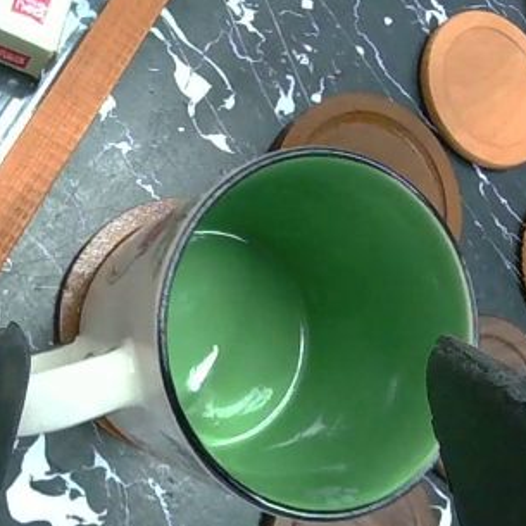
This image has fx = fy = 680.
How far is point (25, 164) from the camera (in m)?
0.253
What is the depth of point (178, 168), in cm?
30.3
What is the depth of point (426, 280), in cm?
21.1
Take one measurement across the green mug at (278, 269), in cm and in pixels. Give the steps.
Actual span ≈ 9.3 cm
Edges: (213, 479), (317, 148)
Apparent span = √((317 − 213)² + (479 − 148)²) = 347 px
